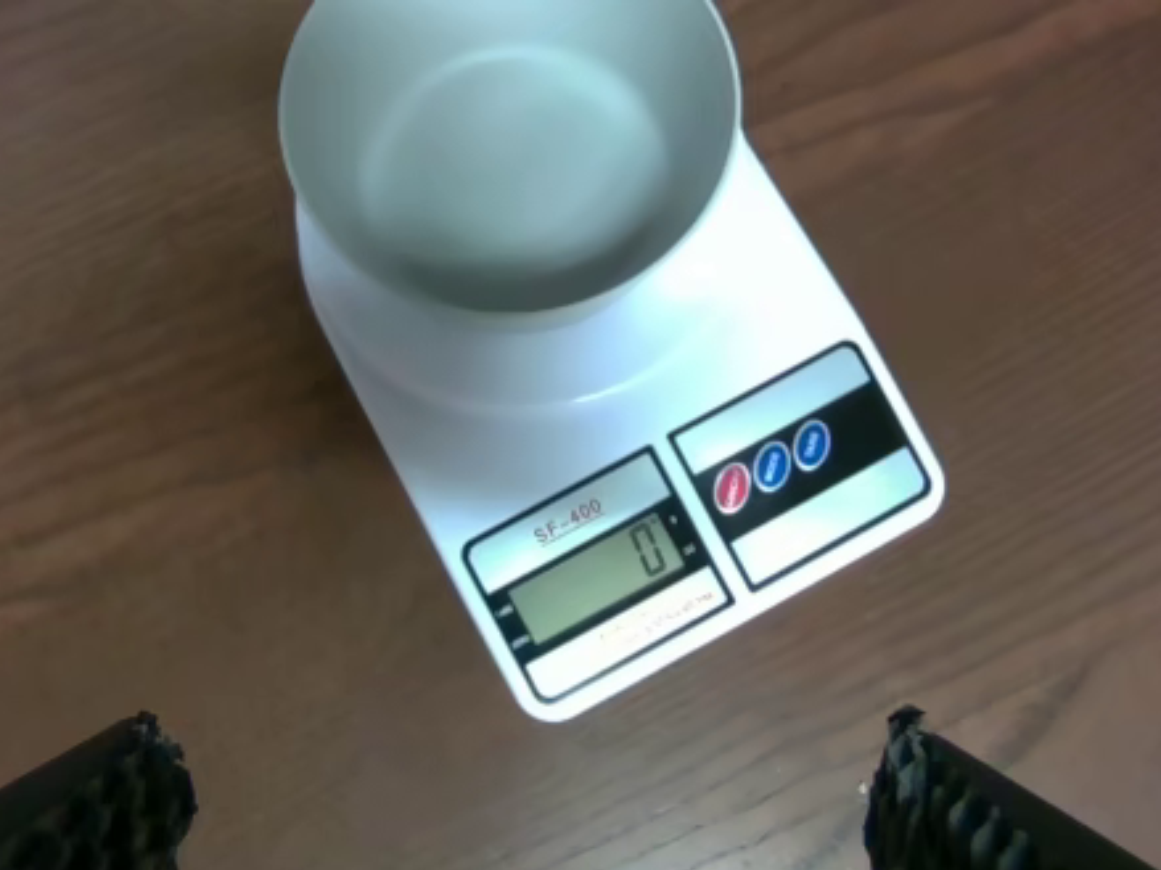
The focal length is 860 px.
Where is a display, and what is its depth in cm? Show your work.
Pixel: (628, 559)
Endpoints: (521, 619), (669, 538)
Apparent size = sqrt((669 - 521)^2 + (619 - 538)^2) = 169 px
Real size ≈ 5.2 cm
Distance from the camera = focal length * real size / apparent size = 860 * 5.2 / 169 = 26.5 cm
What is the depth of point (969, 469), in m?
0.285
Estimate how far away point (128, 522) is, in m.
0.286
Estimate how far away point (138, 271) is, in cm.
30.3
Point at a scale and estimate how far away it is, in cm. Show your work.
Pixel: (659, 450)
Endpoints: (402, 481), (820, 260)
Apparent size = sqrt((820 - 402)^2 + (481 - 260)^2) = 473 px
Real size ≈ 15.1 cm
Distance from the camera = focal length * real size / apparent size = 860 * 15.1 / 473 = 27.5 cm
